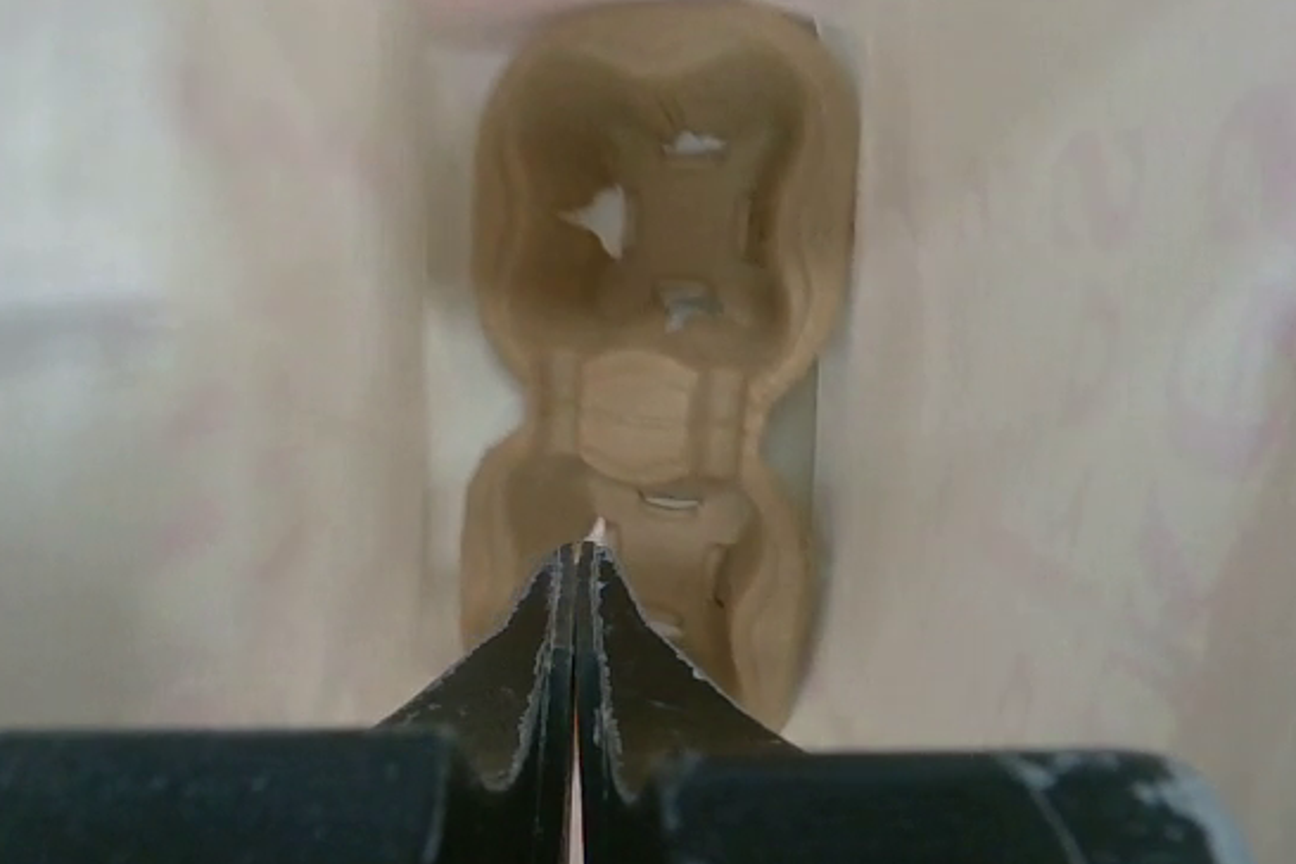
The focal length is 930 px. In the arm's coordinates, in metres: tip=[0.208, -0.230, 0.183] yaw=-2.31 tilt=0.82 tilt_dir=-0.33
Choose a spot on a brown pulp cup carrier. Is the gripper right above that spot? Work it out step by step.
Brown pulp cup carrier: at (613, 81)
Spot straight below the gripper: (700, 494)
Gap right in the picture ~ -0.019 m
Gap up in the picture ~ 0.091 m
Picture right, in the arm's axes = (cos(yaw), sin(yaw)) = (cos(-2.31), sin(-2.31)) = (-0.674, -0.739)
Picture up, in the arm's axes = (-sin(yaw), cos(yaw)) = (0.739, -0.674)
Move = gap right * picture right + gap up * picture up = -0.019 * (-0.674, -0.739) + 0.091 * (0.739, -0.674) = (0.080, -0.047) m
Goal = tip + move = (0.208, -0.230) + (0.080, -0.047) = (0.288, -0.277) m
Distance to move = sqrt(0.080**2 + (-0.047)**2) = 0.093 m
Lined up (within 0.02 m)? 0.093 >= 0.02, so no
